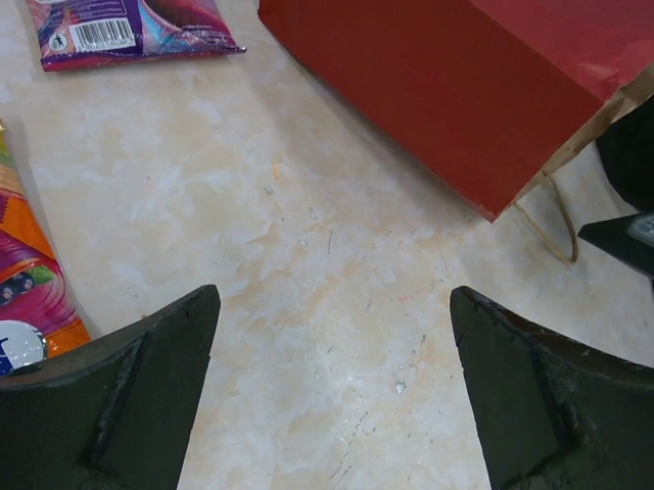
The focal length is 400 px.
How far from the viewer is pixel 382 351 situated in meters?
0.299

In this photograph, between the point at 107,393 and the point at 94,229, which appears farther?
the point at 94,229

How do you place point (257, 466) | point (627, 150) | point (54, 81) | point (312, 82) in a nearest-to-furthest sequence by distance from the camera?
point (257, 466) < point (54, 81) < point (312, 82) < point (627, 150)

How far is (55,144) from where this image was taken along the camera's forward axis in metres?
0.253

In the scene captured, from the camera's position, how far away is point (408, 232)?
341mm

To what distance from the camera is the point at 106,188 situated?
0.257 metres

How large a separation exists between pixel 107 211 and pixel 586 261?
17.57 inches

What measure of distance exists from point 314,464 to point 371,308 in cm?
11.4

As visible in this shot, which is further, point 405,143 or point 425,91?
point 405,143

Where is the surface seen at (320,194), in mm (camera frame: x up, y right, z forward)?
(41, -9, 318)

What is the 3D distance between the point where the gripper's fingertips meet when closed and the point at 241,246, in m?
0.148

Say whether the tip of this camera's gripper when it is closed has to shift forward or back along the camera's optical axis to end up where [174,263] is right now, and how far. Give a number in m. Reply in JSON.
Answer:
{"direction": "forward", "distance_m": 0.110}

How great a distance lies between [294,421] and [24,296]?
0.172m

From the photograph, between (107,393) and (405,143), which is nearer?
(107,393)

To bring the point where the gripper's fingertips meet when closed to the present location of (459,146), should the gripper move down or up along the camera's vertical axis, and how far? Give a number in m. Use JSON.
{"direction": "up", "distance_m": 0.087}

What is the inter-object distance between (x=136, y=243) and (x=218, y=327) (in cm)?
7.5

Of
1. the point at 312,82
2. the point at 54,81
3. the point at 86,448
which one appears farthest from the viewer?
the point at 312,82

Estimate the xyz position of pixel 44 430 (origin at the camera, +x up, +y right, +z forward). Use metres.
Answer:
(-0.029, -0.045, 0.062)

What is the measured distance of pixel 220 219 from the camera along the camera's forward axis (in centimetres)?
28.0

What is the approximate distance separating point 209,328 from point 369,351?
177 millimetres

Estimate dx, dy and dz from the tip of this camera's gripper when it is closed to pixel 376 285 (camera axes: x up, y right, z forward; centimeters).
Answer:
(-1.2, 3.4, 16.4)

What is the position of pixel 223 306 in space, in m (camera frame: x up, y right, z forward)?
(-0.040, -0.072, 0.264)

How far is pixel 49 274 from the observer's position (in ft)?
0.737

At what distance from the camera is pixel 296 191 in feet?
1.019

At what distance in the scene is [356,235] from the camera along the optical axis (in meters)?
0.319

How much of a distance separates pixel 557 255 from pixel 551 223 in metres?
0.036

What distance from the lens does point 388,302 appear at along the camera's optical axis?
12.33 inches
